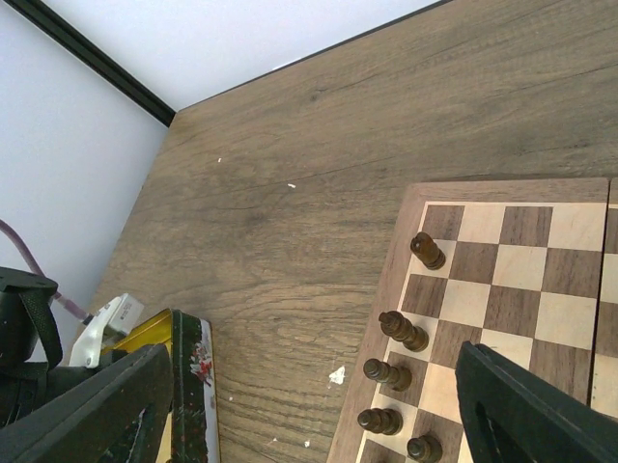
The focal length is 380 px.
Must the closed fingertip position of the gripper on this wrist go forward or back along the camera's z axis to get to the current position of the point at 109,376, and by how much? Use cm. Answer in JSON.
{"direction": "back", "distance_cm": 2.3}

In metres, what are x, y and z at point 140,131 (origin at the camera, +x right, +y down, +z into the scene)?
(-0.353, -0.212, 0.794)

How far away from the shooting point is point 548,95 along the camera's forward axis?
32.5cm

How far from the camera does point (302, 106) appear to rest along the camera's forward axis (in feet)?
1.739

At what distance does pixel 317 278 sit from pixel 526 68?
0.281m

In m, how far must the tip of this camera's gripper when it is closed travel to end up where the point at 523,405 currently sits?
0.047

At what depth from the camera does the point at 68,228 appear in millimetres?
670

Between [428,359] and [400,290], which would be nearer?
[428,359]

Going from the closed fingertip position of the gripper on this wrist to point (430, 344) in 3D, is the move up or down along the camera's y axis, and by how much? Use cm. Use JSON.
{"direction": "down", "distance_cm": 4.5}

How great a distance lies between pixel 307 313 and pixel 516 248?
0.193 meters

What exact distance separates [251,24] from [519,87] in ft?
1.381

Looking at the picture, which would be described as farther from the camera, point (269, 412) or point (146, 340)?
point (146, 340)

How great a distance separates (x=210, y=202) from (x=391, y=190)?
290 mm

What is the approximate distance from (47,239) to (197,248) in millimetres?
321

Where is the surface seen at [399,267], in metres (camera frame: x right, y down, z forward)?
(0.074, 0.029, 0.304)

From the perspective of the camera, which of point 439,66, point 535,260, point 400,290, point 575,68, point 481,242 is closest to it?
point 535,260

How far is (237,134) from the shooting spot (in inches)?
23.62

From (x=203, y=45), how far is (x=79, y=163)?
0.315m

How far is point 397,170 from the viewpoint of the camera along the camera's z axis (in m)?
0.383

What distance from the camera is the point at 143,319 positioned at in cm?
51.6

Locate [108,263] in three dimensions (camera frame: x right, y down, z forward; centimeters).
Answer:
(-34.5, 5.6, 65.1)

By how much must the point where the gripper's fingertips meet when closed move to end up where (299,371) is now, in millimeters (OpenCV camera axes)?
(-8, 94, 247)

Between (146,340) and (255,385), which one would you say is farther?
(146,340)

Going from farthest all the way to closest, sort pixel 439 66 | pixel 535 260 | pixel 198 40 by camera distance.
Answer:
pixel 198 40, pixel 439 66, pixel 535 260

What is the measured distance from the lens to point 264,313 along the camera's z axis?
399 millimetres

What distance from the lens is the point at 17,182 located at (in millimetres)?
614

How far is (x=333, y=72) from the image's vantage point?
1.728 feet
